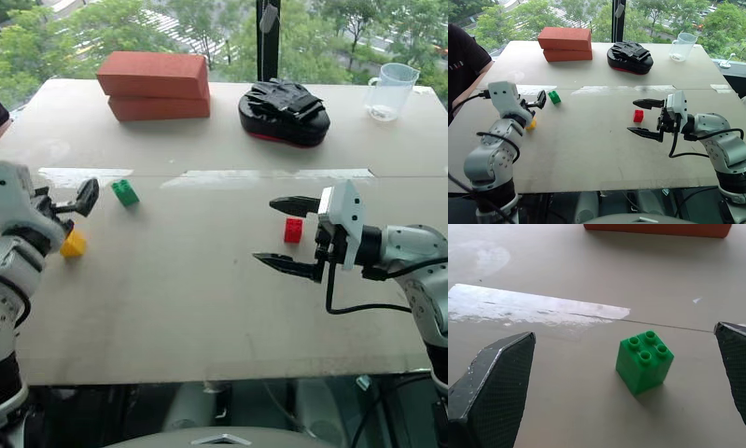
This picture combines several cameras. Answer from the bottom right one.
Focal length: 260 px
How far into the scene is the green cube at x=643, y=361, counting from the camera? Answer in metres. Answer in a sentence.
From where the picture was taken, the green cube at x=643, y=361 is about 0.18 metres away.
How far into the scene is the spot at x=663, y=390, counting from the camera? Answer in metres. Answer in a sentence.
The photo places the spot at x=663, y=390 at a depth of 0.21 metres.
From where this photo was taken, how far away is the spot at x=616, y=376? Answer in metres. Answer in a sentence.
The camera's distance to the spot at x=616, y=376 comes out to 0.22 metres.
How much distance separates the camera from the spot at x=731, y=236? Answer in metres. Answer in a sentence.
In this image, the depth of the spot at x=731, y=236 is roughly 0.42 metres.
